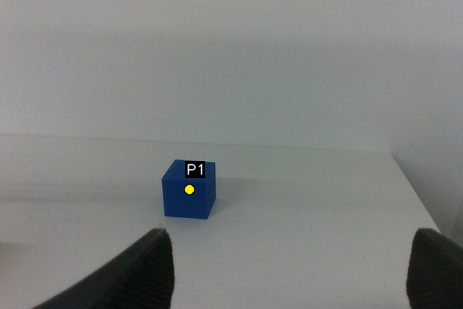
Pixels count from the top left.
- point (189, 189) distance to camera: 43.4 cm
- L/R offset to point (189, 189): left by 9.8 cm
